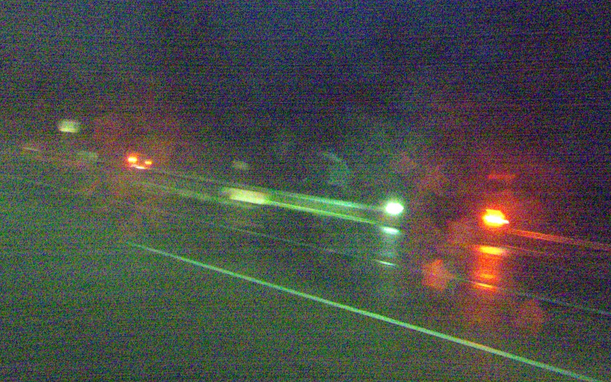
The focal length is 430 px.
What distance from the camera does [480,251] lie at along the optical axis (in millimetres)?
13423

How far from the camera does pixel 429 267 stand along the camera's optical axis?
880 centimetres

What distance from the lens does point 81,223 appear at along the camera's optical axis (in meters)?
8.53

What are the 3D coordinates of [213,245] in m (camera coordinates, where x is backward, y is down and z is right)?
(-8.30, 1.02, -1.79)

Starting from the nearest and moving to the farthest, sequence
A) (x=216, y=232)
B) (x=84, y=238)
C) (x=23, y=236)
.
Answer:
1. (x=23, y=236)
2. (x=84, y=238)
3. (x=216, y=232)

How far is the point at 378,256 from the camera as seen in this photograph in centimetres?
940

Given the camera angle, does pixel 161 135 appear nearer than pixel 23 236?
No

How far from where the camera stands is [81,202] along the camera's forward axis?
11.8 metres

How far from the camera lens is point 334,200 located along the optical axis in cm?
3034

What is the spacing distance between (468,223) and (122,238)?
602 inches

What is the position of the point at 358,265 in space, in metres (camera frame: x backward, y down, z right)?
(-8.54, 1.38, 1.01)

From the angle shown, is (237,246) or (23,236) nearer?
(23,236)

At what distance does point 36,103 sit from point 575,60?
29.4 meters

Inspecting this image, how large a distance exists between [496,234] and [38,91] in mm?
26012

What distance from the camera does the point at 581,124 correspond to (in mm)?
1648

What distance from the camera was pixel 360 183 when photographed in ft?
155

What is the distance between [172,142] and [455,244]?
4596 cm

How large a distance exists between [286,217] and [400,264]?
7.12m

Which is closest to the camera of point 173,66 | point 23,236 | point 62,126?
point 23,236

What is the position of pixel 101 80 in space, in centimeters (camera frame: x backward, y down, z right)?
(-2653, -676, -1303)

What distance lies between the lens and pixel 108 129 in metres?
27.2

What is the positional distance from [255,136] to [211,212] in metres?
22.9
